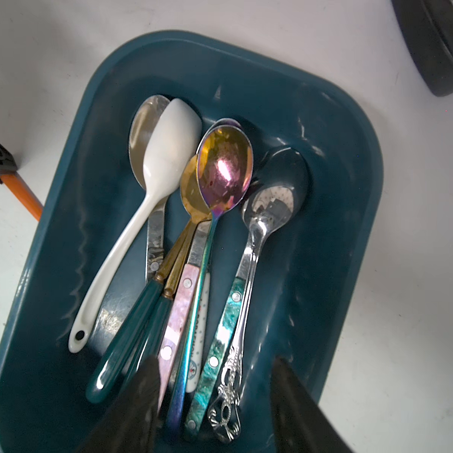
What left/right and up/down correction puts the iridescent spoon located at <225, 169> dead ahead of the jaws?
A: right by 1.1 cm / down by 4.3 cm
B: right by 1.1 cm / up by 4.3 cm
B
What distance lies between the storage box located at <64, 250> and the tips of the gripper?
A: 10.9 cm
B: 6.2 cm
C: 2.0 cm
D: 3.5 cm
A
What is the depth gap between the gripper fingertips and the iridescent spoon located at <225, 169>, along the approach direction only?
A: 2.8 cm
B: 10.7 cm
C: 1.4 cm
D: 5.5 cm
B
